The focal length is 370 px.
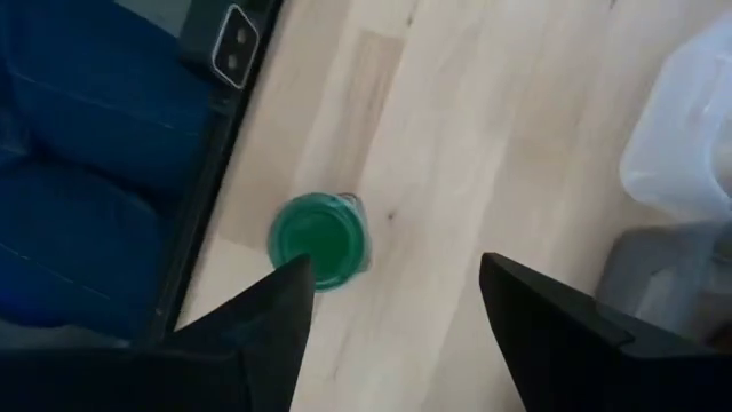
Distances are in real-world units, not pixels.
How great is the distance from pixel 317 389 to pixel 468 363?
0.113 m

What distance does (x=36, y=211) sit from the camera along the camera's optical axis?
35.1 centimetres

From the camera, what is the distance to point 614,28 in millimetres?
268

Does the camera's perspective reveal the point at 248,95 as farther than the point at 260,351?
Yes

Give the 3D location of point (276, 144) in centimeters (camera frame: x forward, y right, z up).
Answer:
(27.6, -6.7, 4.6)

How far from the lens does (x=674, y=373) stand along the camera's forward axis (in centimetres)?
4.7

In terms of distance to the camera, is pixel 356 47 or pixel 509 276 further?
pixel 356 47

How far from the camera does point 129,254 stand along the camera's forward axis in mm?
339

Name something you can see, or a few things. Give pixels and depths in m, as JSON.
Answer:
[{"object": "green-lidded jar", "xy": [319, 240], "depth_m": 0.166}]

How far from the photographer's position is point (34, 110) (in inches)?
15.30

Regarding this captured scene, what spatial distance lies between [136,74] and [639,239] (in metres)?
0.482

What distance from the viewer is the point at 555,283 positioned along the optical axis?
0.083 m

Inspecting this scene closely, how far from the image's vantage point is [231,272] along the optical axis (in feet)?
0.906

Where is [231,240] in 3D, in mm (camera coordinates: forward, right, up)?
(276, -101, -26)

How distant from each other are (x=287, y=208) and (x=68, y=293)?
0.300 metres

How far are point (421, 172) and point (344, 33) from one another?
118mm

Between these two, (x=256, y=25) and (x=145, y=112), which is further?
(x=145, y=112)

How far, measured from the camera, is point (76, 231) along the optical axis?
1.131 ft
